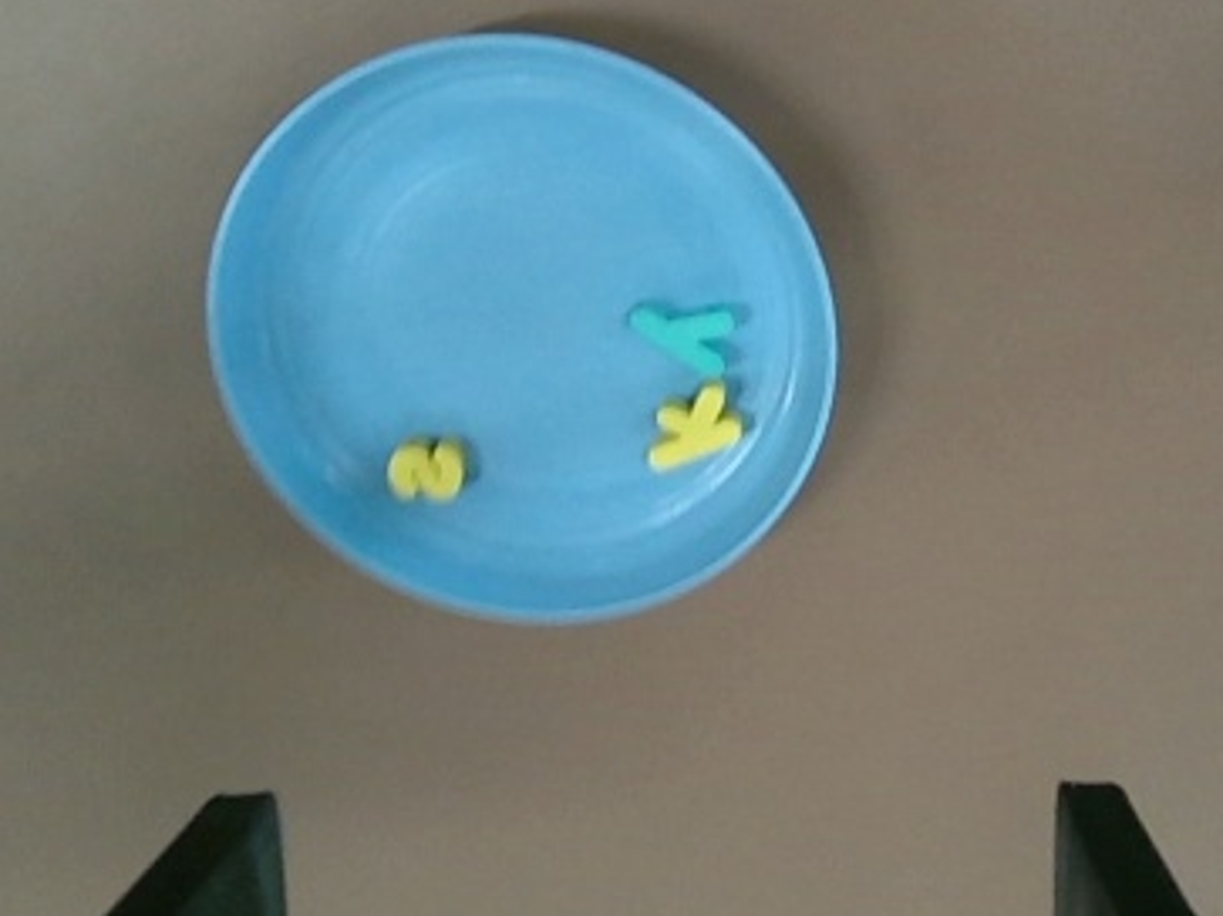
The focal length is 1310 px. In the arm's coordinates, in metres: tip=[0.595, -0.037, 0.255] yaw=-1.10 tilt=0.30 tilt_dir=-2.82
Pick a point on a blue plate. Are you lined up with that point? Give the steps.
Blue plate: pixel (362, 186)
Where the gripper would land: (760, 207)
Error right in the picture ≈ -0.126 m
Error up in the picture ≈ 0.006 m
Picture right, in the arm's axes = (cos(yaw), sin(yaw)) = (cos(-1.10), sin(-1.10)) = (0.454, -0.891)
Picture up, in the arm's axes = (-sin(yaw), cos(yaw)) = (0.891, 0.454)
Move = error right × picture right + error up × picture up = -0.126 × (0.454, -0.891) + 0.006 × (0.891, 0.454) = (-0.052, 0.115) m
New position = tip + move = (0.595, -0.037) + (-0.052, 0.115) = (0.543, 0.078) m
Distance to move = √((-0.052)² + 0.115²) = 0.126 m
Lined up (within 0.02 m)? 0.126 ≥ 0.02, so no
